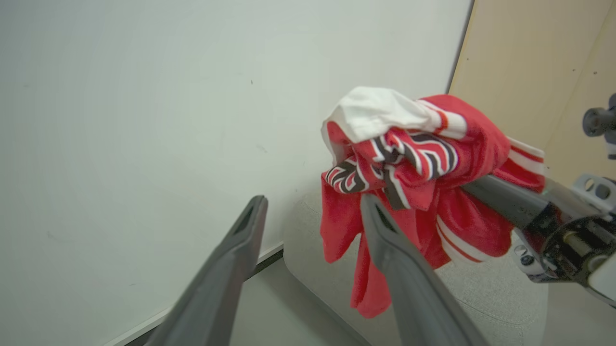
**Question:** i need the depth for the surface at x=525, y=292
**Answer:** Approx. 39 cm

**Question:** Guess how far the seat at x=481, y=297 is from the lens. If it isn't there, say "skip".
**Answer:** Approx. 38 cm

